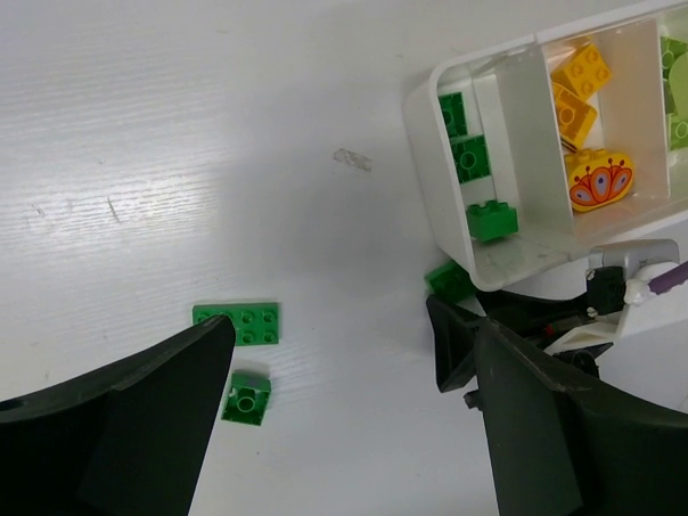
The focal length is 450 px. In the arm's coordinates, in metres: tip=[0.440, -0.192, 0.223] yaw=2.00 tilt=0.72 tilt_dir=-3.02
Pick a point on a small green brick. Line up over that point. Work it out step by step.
Small green brick: at (492, 221)
Spot straight below the gripper: (289, 246)
Offset right in the image ~ 0.151 m
Offset up in the image ~ 0.020 m
Image right, in the arm's axes = (cos(yaw), sin(yaw)) = (cos(2.00), sin(2.00)) = (-0.416, 0.909)
Image up, in the arm's axes = (-sin(yaw), cos(yaw)) = (-0.909, -0.416)
Move = offset right * image right + offset up * image up = 0.151 * (-0.416, 0.909) + 0.020 * (-0.909, -0.416) = (-0.081, 0.129) m
Target = tip + move = (0.440, -0.192) + (-0.081, 0.129) = (0.359, -0.063) m
Length of the move = sqrt((-0.081)**2 + 0.129**2) = 0.152 m
Already lined up (within 0.02 m)? 0.152 >= 0.02, so no
